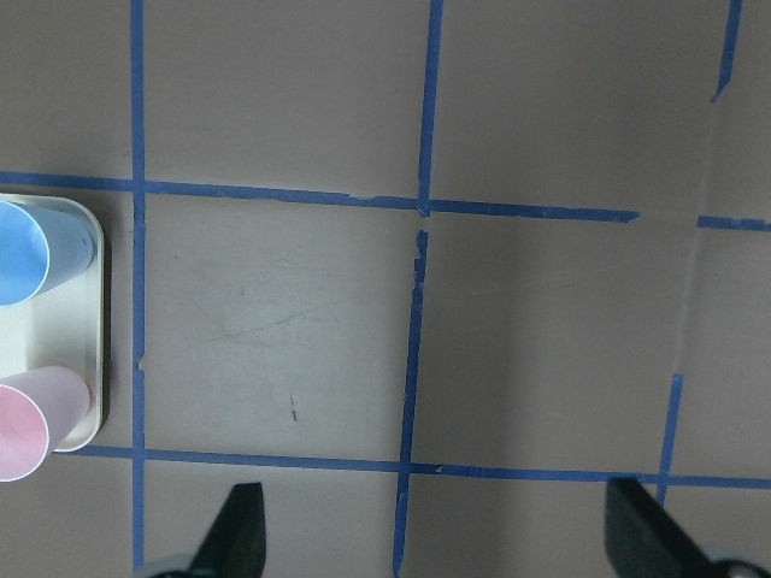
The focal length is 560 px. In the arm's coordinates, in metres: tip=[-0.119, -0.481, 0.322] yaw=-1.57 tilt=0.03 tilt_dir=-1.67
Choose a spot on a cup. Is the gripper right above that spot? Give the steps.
Cup: pixel (43, 402)
Going straight down, the gripper lands at: (395, 313)
Error right in the image ~ -0.267 m
Error up in the image ~ -0.051 m
Image right, in the arm's axes = (cos(yaw), sin(yaw)) = (cos(-1.57), sin(-1.57)) = (0.001, -1.000)
Image up, in the arm's axes = (-sin(yaw), cos(yaw)) = (1.000, 0.001)
Move = error right * image right + error up * image up = -0.267 * (0.001, -1.000) + (-0.051) * (1.000, 0.001) = (-0.051, 0.267) m
Target = tip + move = (-0.119, -0.481) + (-0.051, 0.267) = (-0.170, -0.214) m
Distance to move = sqrt((-0.051)**2 + 0.267**2) = 0.272 m
Lined up (within 0.02 m)? 0.272 >= 0.02, so no
